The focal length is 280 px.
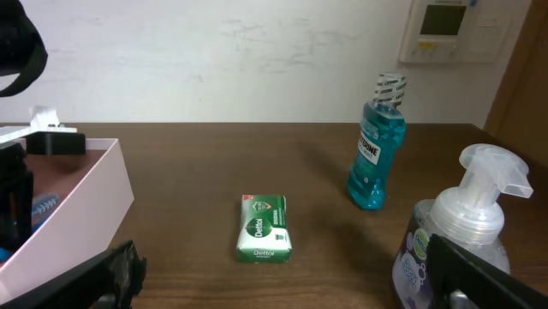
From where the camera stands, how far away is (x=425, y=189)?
430 millimetres

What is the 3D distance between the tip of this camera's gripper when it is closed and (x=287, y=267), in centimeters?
21.7

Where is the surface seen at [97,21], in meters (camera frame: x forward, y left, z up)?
(0.507, 0.321, 0.242)

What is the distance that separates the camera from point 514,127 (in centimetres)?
60.9

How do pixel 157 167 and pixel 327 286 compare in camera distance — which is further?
pixel 157 167

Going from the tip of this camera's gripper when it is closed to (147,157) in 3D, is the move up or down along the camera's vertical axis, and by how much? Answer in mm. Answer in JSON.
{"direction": "up", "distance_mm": 28}

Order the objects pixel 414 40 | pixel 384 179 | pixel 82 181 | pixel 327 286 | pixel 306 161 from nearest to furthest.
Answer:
pixel 82 181 < pixel 327 286 < pixel 384 179 < pixel 306 161 < pixel 414 40

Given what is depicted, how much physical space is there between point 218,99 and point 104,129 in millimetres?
244

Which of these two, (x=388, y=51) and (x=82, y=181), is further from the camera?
(x=388, y=51)

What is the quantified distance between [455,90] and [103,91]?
0.777 m

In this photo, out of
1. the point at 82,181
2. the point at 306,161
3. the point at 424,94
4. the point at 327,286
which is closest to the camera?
the point at 82,181

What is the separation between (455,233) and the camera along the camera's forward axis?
195mm

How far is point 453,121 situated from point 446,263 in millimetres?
735

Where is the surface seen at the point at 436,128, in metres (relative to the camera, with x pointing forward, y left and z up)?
(0.653, -0.389, 0.059)

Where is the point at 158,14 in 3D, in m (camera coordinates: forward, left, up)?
(0.511, 0.209, 0.258)

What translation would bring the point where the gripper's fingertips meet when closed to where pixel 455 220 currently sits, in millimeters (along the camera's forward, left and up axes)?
(100, -130, -12)

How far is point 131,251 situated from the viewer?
3.40 inches

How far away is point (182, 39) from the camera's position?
0.534 m

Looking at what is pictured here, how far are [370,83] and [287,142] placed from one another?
0.235m

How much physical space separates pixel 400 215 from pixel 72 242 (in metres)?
0.370

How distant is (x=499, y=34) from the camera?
1.893 feet

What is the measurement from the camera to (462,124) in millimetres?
682

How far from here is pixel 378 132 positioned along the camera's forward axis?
13.17 inches

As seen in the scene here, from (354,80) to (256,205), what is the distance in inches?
15.91

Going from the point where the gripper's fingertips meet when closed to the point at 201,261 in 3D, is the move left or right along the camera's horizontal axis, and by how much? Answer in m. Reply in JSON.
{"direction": "left", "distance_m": 0.074}

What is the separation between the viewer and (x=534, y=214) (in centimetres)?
38.9
